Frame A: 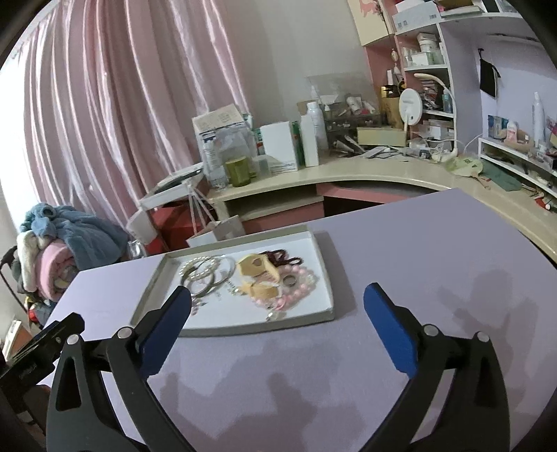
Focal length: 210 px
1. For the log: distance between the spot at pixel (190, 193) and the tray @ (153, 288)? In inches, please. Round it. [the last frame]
16
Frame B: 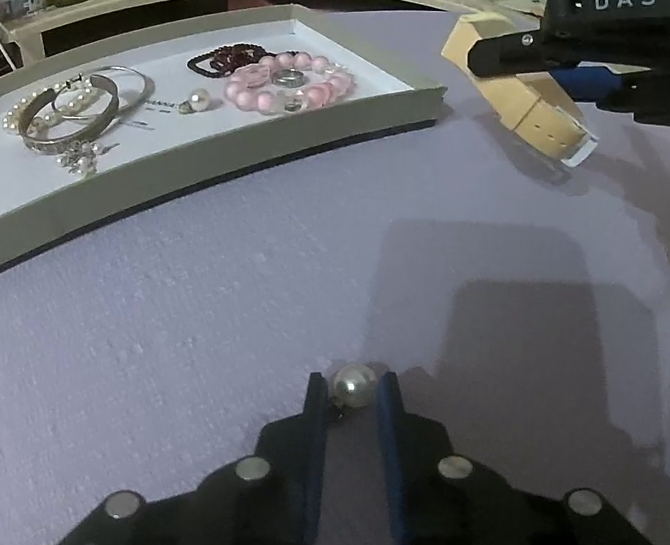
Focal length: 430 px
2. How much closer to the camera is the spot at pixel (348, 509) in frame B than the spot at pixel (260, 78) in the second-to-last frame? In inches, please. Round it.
30
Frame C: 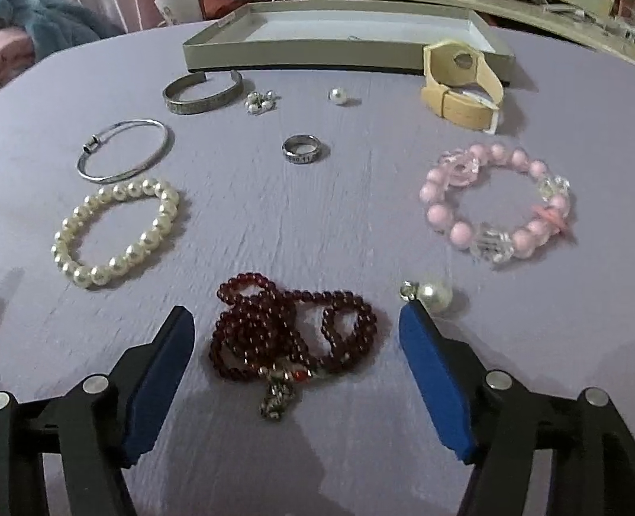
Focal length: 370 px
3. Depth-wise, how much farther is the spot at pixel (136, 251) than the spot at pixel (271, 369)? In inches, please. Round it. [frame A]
24
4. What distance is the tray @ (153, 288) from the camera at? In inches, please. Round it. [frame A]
13
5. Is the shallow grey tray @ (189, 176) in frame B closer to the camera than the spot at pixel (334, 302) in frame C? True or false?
false
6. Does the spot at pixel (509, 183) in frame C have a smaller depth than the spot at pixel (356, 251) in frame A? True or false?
true
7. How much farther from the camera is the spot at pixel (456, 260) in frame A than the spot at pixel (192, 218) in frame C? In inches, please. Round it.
3
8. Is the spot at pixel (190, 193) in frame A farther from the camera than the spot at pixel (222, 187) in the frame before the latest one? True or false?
true
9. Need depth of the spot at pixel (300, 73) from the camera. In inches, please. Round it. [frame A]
34
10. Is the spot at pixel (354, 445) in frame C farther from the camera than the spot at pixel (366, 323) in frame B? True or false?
false
